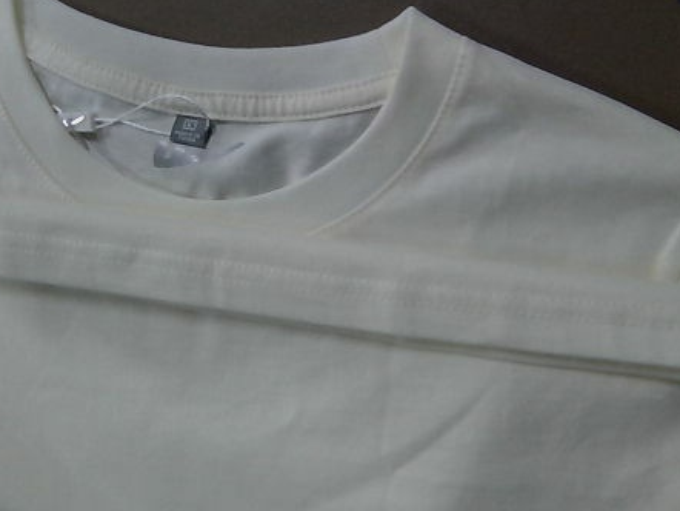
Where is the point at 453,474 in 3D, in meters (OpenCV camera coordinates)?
(0.044, 0.085, 0.284)

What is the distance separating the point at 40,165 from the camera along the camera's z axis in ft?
0.97

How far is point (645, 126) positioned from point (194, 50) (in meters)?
0.17

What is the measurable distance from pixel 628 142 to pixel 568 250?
0.144 ft

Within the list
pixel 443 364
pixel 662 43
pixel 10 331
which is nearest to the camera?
pixel 662 43

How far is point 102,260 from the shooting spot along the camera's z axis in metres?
0.30

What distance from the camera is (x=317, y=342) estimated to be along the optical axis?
0.29 metres

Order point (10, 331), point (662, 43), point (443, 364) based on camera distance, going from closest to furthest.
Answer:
point (662, 43) < point (443, 364) < point (10, 331)

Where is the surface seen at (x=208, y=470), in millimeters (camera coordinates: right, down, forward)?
(-56, 90, 305)

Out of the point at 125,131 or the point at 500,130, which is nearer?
the point at 500,130

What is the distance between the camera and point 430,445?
28.5 centimetres

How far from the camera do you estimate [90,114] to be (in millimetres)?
291

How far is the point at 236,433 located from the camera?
301 millimetres

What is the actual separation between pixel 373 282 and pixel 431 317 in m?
0.03

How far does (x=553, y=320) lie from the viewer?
26.0 cm

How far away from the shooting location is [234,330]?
29.3cm

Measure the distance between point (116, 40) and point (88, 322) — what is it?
0.12 m

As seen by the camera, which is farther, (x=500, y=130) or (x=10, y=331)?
(x=10, y=331)

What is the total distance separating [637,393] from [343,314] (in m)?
0.11

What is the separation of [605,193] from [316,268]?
111mm

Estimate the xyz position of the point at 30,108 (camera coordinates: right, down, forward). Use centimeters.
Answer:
(-13.1, -6.2, 29.4)

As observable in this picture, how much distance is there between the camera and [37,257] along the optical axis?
301mm

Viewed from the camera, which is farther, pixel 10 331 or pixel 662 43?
pixel 10 331
